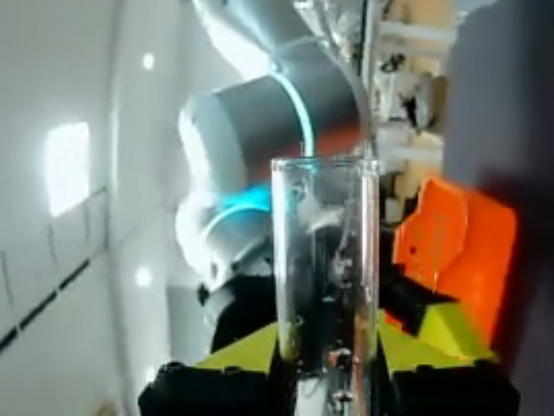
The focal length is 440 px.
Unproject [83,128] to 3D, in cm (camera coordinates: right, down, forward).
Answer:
(-150.2, -57.2, 310.0)

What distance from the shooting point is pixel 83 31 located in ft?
9.435

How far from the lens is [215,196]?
40.2 centimetres

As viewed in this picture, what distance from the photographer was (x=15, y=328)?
2.363m

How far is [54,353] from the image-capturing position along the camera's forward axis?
2874mm

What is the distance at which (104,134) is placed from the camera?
360.8cm

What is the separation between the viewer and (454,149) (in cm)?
59.4

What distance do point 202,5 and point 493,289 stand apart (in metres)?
0.442

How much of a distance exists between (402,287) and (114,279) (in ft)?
13.536

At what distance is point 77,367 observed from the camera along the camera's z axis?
3.253m

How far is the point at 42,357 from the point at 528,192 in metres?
3.197

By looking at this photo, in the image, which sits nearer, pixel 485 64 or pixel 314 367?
pixel 314 367

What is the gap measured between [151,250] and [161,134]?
1.352 metres

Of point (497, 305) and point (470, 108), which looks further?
point (470, 108)

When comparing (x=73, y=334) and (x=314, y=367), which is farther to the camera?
(x=73, y=334)

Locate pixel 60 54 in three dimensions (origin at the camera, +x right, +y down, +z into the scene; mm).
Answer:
(-1527, -1011, 2635)

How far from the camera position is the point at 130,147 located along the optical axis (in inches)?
158.34
